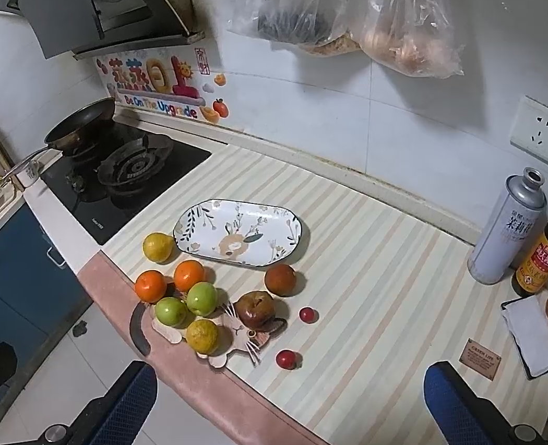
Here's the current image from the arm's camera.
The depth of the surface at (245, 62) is 70 cm.
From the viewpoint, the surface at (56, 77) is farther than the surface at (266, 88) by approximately 34 cm.
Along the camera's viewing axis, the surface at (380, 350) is 47 cm out.
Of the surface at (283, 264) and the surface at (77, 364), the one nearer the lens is the surface at (283, 264).
